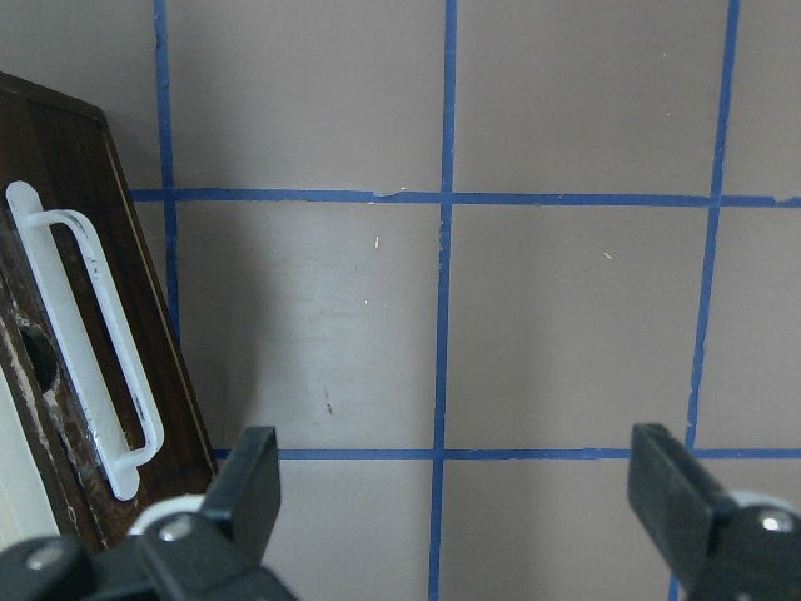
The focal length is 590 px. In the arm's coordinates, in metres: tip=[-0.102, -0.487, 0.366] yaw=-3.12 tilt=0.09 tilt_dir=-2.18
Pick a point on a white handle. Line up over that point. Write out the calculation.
White handle: pixel (34, 222)
Going straight down, the gripper lands at: (412, 287)
Offset right in the picture ≈ -0.220 m
Offset up in the picture ≈ 0.063 m
Picture right, in the arm's axes = (cos(yaw), sin(yaw)) = (cos(-3.12), sin(-3.12)) = (-1.000, -0.022)
Picture up, in the arm's axes = (-sin(yaw), cos(yaw)) = (0.022, -1.000)
Move = offset right * picture right + offset up * picture up = -0.220 * (-1.000, -0.022) + 0.063 * (0.022, -1.000) = (0.221, -0.058) m
New position = tip + move = (-0.102, -0.487) + (0.221, -0.058) = (0.119, -0.545) m
Distance to move = sqrt(0.221^2 + (-0.058)^2) = 0.228 m
Already lined up (within 0.02 m)? 0.228 >= 0.02, so no
